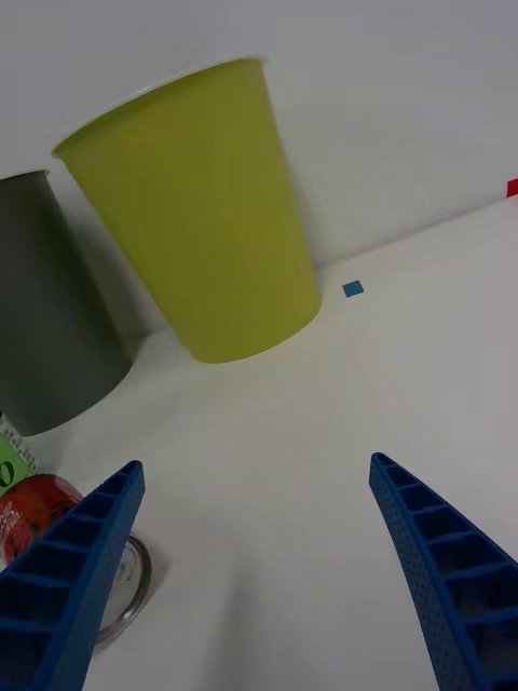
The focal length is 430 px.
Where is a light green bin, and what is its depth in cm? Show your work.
Location: (199, 206)
Opposite edges: (149, 91), (271, 346)
Apparent span = sqrt((271 - 149)**2 + (346 - 91)**2) = 283 px
Real span ~ 22.9 cm
Distance from the camera = focal length * real span / apparent span = 430 * 22.9 / 283 = 34.8 cm
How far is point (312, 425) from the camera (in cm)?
28.0
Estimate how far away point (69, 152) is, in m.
0.33
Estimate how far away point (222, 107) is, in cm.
31.6
